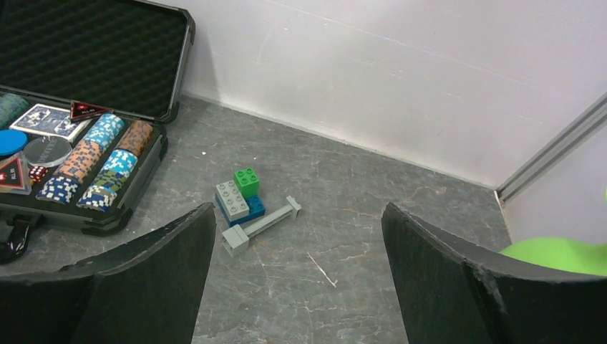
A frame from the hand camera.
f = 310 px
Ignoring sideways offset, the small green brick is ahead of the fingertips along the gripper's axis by 233 mm.
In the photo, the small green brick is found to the left of the gripper.
